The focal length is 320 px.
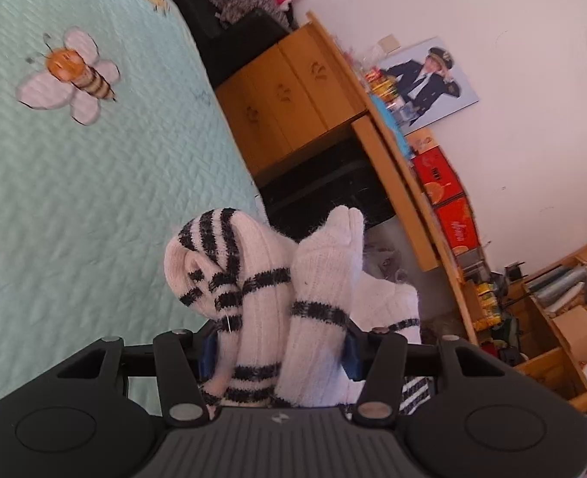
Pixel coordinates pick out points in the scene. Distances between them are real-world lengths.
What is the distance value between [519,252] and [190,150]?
1.51m

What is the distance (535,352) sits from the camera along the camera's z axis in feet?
3.71

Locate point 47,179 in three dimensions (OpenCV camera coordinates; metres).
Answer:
(-0.216, -0.053, 0.218)

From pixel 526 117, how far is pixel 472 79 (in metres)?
0.32

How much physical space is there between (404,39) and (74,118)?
1.53 meters

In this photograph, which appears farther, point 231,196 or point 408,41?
point 408,41

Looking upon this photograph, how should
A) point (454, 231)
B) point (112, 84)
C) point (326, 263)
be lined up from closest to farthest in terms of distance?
point (326, 263) < point (112, 84) < point (454, 231)

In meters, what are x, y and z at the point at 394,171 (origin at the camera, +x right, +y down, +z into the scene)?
(0.306, -0.203, 0.923)

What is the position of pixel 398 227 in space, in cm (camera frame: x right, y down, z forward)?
(47.7, -5.0, 140.8)

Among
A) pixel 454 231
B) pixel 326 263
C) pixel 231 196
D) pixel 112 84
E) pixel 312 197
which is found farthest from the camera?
pixel 312 197

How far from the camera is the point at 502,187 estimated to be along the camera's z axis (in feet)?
4.10

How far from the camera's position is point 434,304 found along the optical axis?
4.380 feet

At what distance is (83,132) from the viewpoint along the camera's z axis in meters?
0.27

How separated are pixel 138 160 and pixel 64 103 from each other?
112 millimetres

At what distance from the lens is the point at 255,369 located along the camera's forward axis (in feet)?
0.33

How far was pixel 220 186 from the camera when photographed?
1.396 ft

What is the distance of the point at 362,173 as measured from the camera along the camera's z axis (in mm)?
1134

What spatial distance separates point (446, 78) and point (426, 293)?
39.14 inches

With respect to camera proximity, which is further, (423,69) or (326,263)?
(423,69)

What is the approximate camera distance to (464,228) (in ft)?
3.37

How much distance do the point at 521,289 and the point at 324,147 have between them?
44.87 inches

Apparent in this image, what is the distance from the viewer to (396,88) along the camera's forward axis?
130.6 centimetres

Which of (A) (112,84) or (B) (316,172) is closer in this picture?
(A) (112,84)
